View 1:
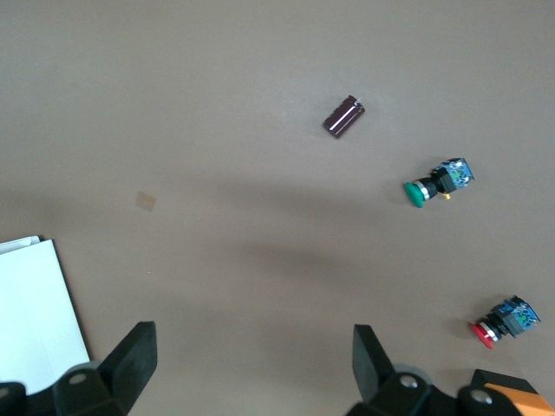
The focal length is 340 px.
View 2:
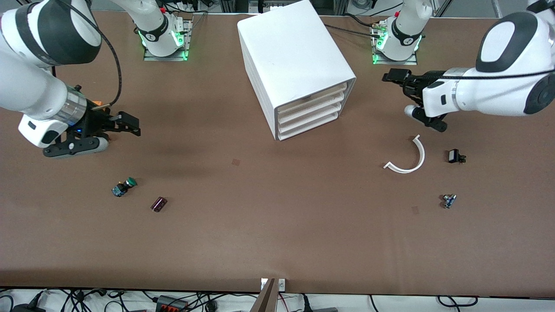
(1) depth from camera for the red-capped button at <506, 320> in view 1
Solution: 45.4 cm
